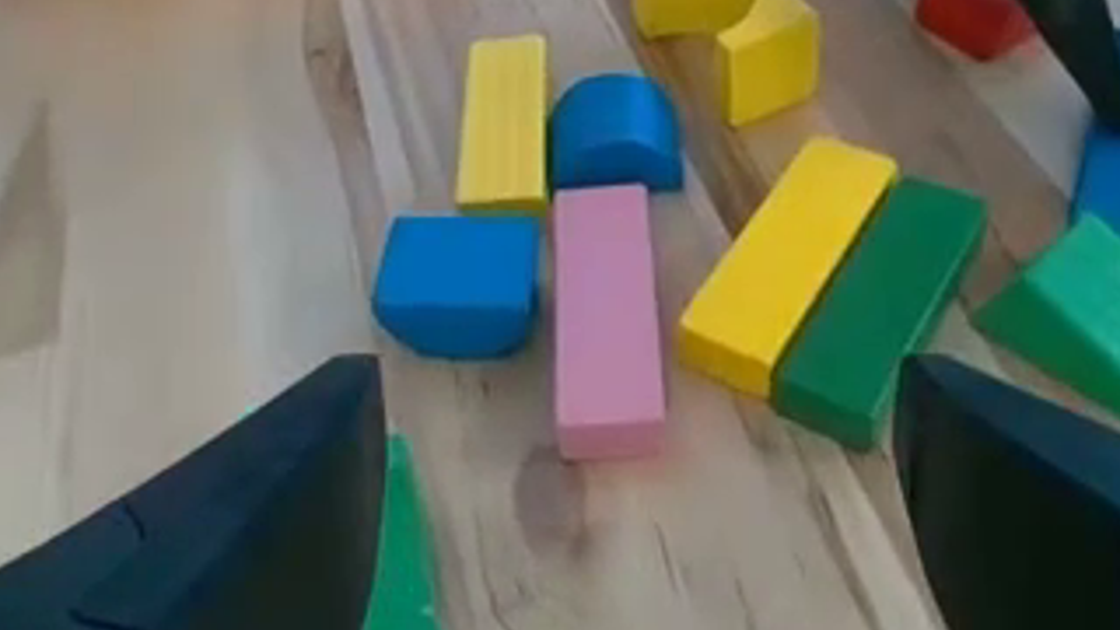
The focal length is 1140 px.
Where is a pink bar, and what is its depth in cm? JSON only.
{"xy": [603, 316], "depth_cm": 27.3}
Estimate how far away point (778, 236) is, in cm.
28.5
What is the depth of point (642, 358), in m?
0.263
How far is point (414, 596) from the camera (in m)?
0.223
